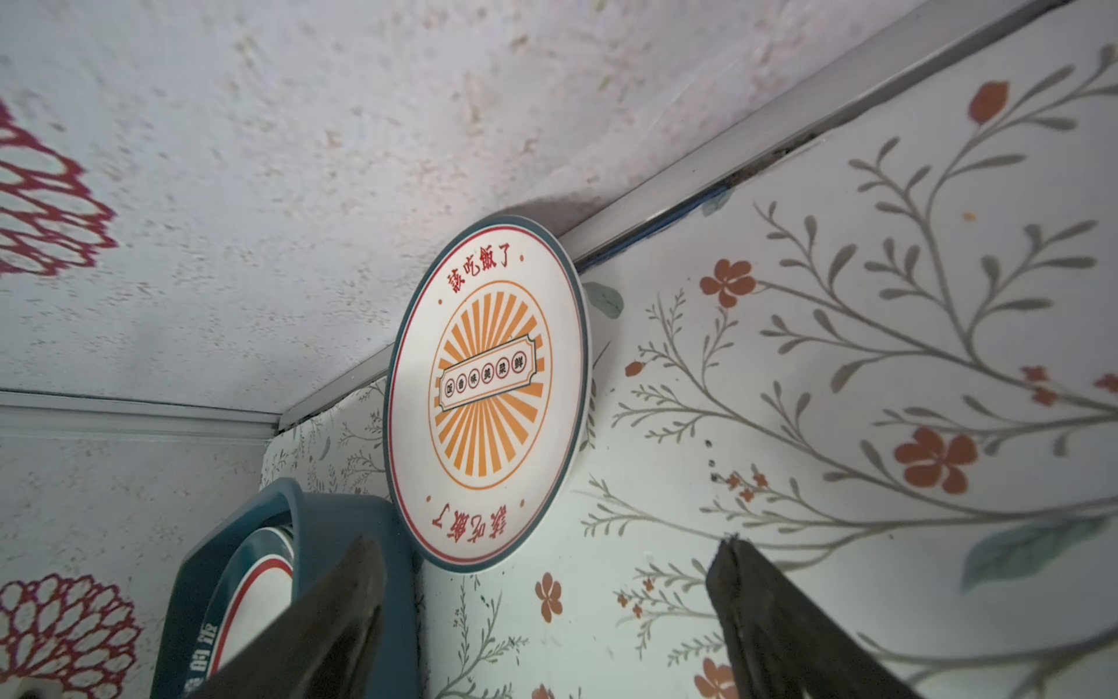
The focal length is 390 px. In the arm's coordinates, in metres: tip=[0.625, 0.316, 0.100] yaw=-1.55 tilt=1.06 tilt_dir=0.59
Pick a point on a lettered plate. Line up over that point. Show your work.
Lettered plate: at (491, 355)
Where the gripper would land: (680, 541)
Error right in the image: about -0.100 m
Error up in the image: about 0.086 m
Image right, in the arm's axes = (cos(yaw), sin(yaw)) = (cos(-1.55), sin(-1.55)) = (0.021, -1.000)
Image up, in the arm's axes = (-sin(yaw), cos(yaw)) = (1.000, 0.021)
Move = error right * image right + error up * image up = -0.100 * (0.021, -1.000) + 0.086 * (1.000, 0.021) = (0.084, 0.102) m
Target = tip + move = (0.625, 0.316) + (0.084, 0.102) = (0.709, 0.418) m
Distance to move = sqrt(0.084^2 + 0.102^2) = 0.132 m
Lined up already (within 0.02 m)? 0.132 >= 0.02, so no
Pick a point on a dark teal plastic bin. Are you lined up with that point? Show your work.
Dark teal plastic bin: at (328, 518)
Where the gripper would land: (680, 541)
Error right in the image: about -0.171 m
Error up in the image: about 0.005 m
Image right, in the arm's axes = (cos(yaw), sin(yaw)) = (cos(-1.55), sin(-1.55)) = (0.021, -1.000)
Image up, in the arm's axes = (-sin(yaw), cos(yaw)) = (1.000, 0.021)
Move = error right * image right + error up * image up = -0.171 * (0.021, -1.000) + 0.005 * (1.000, 0.021) = (0.001, 0.171) m
Target = tip + move = (0.625, 0.316) + (0.001, 0.171) = (0.626, 0.487) m
Distance to move = sqrt(0.001^2 + 0.171^2) = 0.171 m
Lined up (within 0.02 m)? 0.171 >= 0.02, so no
